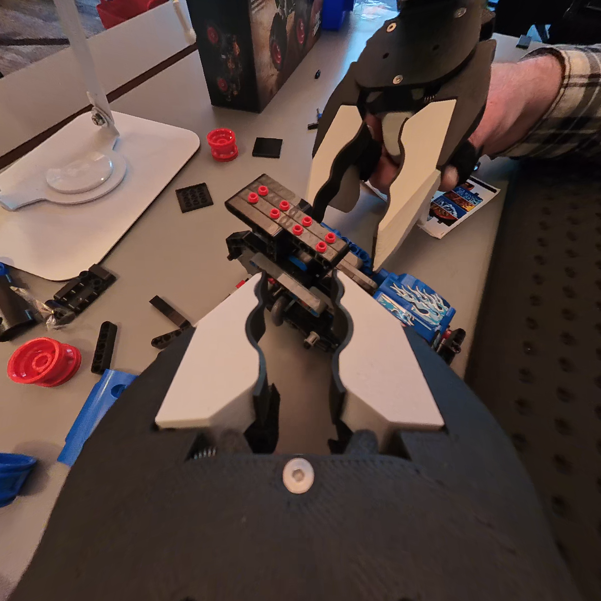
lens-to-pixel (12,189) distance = 0.252 m.
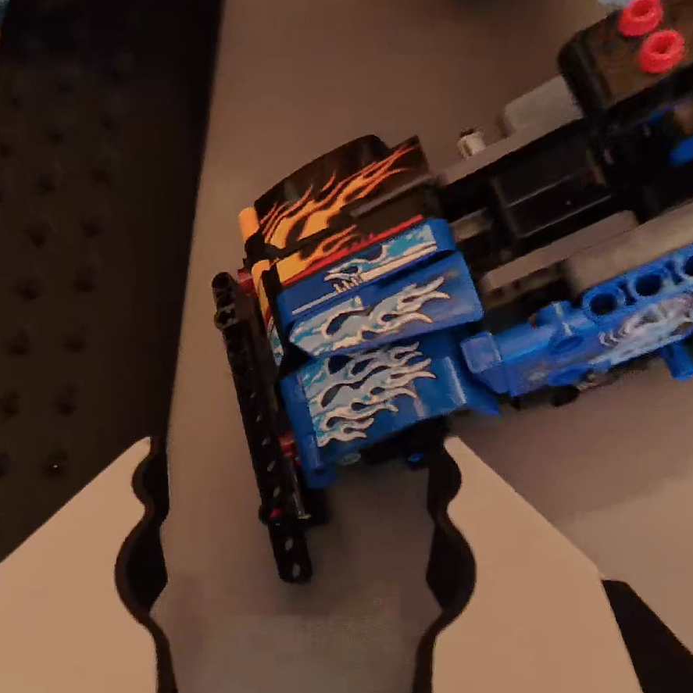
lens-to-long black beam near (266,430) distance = 0.165 m.
